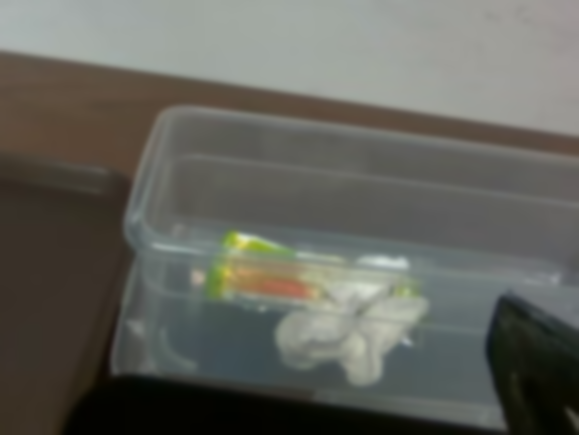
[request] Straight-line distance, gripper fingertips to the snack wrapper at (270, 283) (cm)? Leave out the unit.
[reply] 14.6
